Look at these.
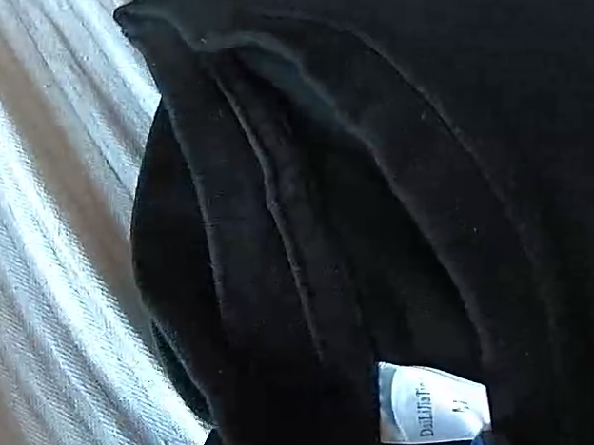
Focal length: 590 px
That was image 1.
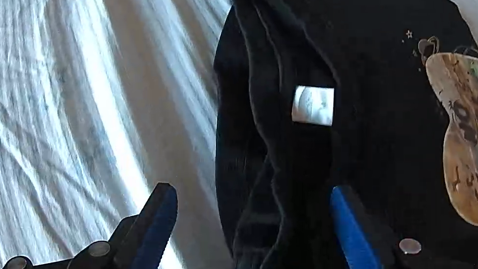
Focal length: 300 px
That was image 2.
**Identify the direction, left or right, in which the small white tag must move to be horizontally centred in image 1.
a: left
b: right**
a

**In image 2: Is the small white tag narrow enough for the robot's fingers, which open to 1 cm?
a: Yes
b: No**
b

